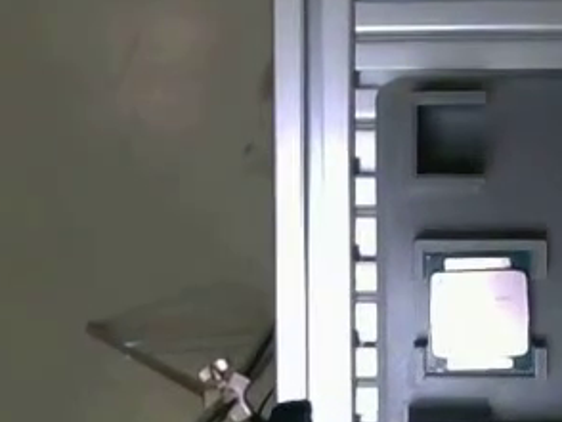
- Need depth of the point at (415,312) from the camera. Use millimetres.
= 330
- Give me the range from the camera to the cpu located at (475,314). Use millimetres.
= 311
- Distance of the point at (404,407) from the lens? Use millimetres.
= 331
